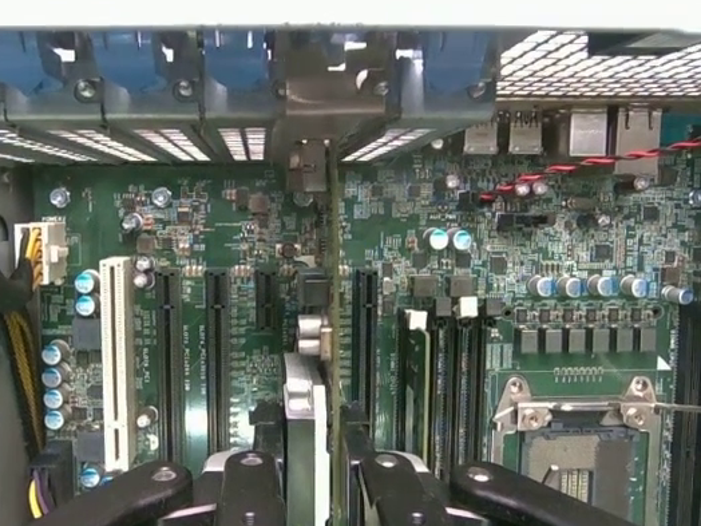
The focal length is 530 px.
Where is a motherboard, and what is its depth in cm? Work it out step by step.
Pixel: (509, 325)
Edges: (42, 314), (675, 343)
Apparent size = √((675 − 42)² + (343 − 314)²) = 634 px
Actual size ≈ 27.5 cm
Distance from the camera = focal length × actual size / apparent size = 530 × 27.5 / 634 = 23.0 cm
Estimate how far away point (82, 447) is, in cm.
22.1
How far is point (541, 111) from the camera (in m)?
0.201
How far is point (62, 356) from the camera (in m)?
0.218
